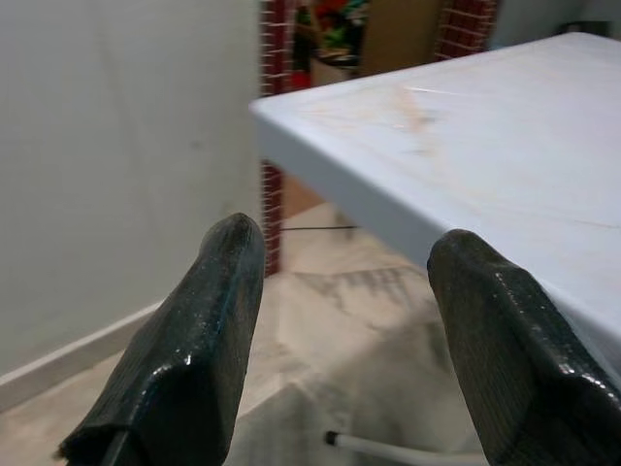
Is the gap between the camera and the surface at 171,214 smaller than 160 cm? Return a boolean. true
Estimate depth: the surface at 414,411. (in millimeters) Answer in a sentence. From the lens, the surface at 414,411 is about 851 mm away.
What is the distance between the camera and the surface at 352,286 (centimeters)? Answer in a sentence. The surface at 352,286 sits 113.3 cm from the camera.
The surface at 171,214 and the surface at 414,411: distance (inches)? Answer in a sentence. From the surface at 171,214 to the surface at 414,411 it is 26.8 in.
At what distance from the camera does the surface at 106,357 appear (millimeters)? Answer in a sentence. The estimated depth of the surface at 106,357 from the camera is 893 mm.
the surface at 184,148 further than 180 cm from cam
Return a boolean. false
